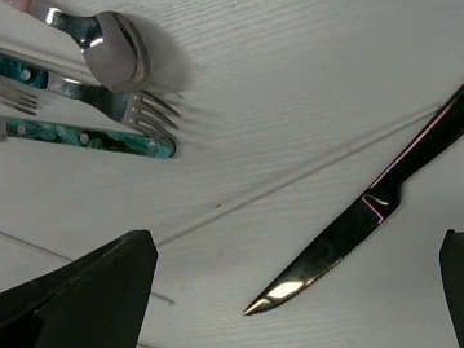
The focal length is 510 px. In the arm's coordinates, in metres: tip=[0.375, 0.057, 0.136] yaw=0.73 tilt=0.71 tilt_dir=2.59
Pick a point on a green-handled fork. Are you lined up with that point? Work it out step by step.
Green-handled fork: at (29, 79)
Going straight down, the gripper lands at: (356, 165)
Offset right in the image ≈ -0.198 m
Offset up in the image ≈ 0.048 m
Image right, in the arm's axes = (cos(yaw), sin(yaw)) = (cos(0.73), sin(0.73)) = (0.745, 0.667)
Image up, in the arm's axes = (-sin(yaw), cos(yaw)) = (-0.667, 0.745)
Move = offset right · image right + offset up · image up = -0.198 · (0.745, 0.667) + 0.048 · (-0.667, 0.745) = (-0.180, -0.096) m
Target = tip + move = (0.375, 0.057) + (-0.180, -0.096) = (0.195, -0.039) m
Distance to move = √((-0.180)² + (-0.096)²) = 0.204 m
Lined up (within 0.02 m)? 0.204 ≥ 0.02, so no
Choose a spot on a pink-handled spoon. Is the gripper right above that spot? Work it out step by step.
Pink-handled spoon: at (53, 12)
Going straight down, the gripper lands at: (356, 165)
Offset right in the image ≈ -0.180 m
Offset up in the image ≈ 0.087 m
Image right, in the arm's axes = (cos(yaw), sin(yaw)) = (cos(0.73), sin(0.73)) = (0.745, 0.667)
Image up, in the arm's axes = (-sin(yaw), cos(yaw)) = (-0.667, 0.745)
Move = offset right · image right + offset up · image up = -0.180 · (0.745, 0.667) + 0.087 · (-0.667, 0.745) = (-0.192, -0.055) m
Target = tip + move = (0.375, 0.057) + (-0.192, -0.055) = (0.183, 0.002) m
Distance to move = √((-0.192)² + (-0.055)²) = 0.200 m
Lined up (within 0.02 m)? 0.200 ≥ 0.02, so no
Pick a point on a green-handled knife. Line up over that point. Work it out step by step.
Green-handled knife: at (53, 130)
Going straight down, the gripper lands at: (356, 165)
Offset right in the image ≈ -0.187 m
Offset up in the image ≈ 0.018 m
Image right, in the arm's axes = (cos(yaw), sin(yaw)) = (cos(0.73), sin(0.73)) = (0.745, 0.667)
Image up, in the arm's axes = (-sin(yaw), cos(yaw)) = (-0.667, 0.745)
Move = offset right · image right + offset up · image up = -0.187 · (0.745, 0.667) + 0.018 · (-0.667, 0.745) = (-0.151, -0.111) m
Target = tip + move = (0.375, 0.057) + (-0.151, -0.111) = (0.224, -0.054) m
Distance to move = √((-0.151)² + (-0.111)²) = 0.187 m
Lined up before the move (within 0.02 m)? 0.187 ≥ 0.02, so no
